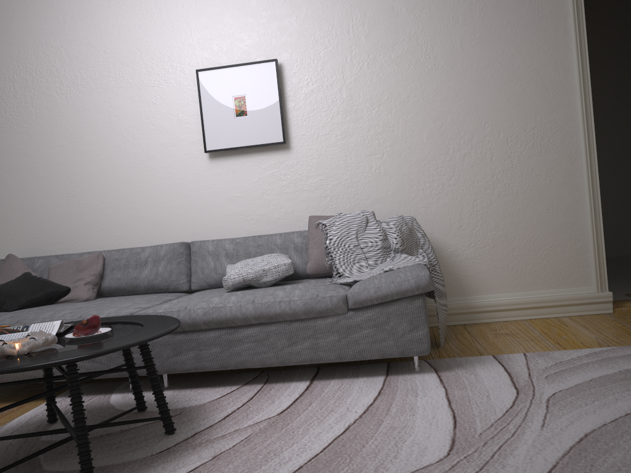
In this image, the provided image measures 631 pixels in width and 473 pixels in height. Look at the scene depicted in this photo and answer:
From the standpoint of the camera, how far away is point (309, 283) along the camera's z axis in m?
2.97

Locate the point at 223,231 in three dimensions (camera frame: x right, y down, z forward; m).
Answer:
(-0.80, -0.04, 3.87)

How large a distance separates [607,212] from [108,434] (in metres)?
6.33

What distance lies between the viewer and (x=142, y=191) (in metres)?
3.92

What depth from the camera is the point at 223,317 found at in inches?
105

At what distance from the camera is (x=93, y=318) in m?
2.12

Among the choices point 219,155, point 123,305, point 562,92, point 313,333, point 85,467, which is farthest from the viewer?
point 219,155

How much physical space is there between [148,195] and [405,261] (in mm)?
1977

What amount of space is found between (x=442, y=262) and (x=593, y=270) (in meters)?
0.97

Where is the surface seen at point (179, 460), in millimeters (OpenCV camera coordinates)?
(-550, 779, 1899)

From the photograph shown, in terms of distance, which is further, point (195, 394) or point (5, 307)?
point (5, 307)

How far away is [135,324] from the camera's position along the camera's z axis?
232cm

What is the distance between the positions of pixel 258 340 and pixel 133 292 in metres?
1.30

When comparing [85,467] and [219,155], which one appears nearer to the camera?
[85,467]

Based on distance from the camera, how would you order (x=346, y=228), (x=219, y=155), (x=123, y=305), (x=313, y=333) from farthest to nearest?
(x=219, y=155)
(x=346, y=228)
(x=123, y=305)
(x=313, y=333)

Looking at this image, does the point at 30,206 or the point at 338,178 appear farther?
the point at 30,206

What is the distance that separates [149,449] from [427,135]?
2.57m

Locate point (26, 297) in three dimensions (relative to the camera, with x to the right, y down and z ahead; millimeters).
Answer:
(-1809, 349, 3174)

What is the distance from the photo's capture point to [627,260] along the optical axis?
6283mm

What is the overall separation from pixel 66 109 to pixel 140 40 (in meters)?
0.74

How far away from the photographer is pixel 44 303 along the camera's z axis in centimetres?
325

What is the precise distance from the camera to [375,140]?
371cm

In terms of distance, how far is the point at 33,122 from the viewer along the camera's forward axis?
13.1 feet
